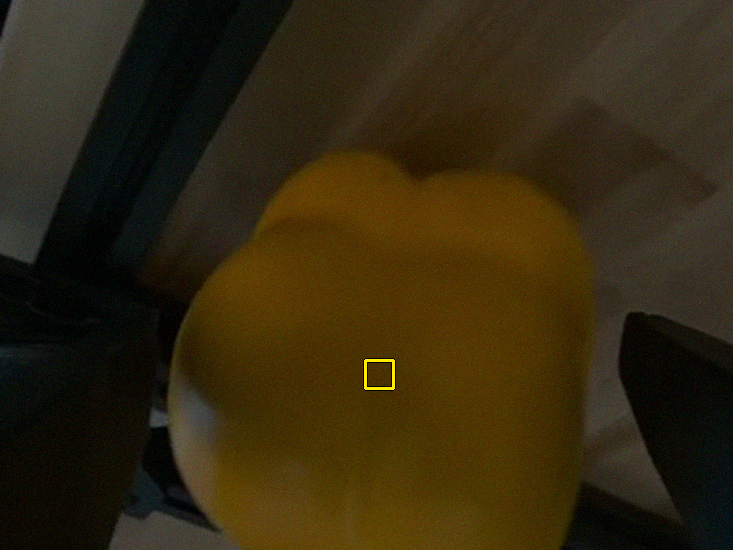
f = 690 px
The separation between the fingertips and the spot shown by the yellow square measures 0.5in.
